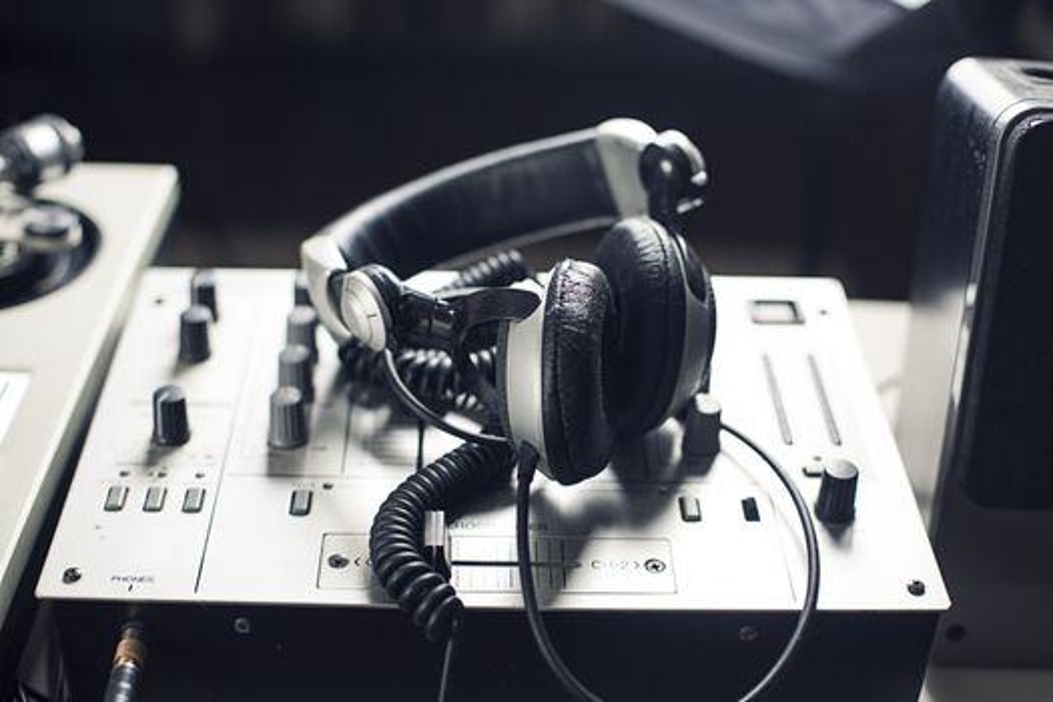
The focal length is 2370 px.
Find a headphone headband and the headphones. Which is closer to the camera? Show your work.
Headphone headband: at (486, 207), depth ≈ 101.4 cm
Headphones: at (558, 323), depth ≈ 84.8 cm
Comparison: 84.8 < 101.4
Closer: headphones
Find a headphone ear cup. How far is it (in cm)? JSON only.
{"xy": [576, 372], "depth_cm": 84.9}
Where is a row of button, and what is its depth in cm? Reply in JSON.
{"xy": [153, 498], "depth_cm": 89.9}
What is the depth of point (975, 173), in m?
0.905
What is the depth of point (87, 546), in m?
0.874
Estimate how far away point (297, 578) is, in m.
0.860
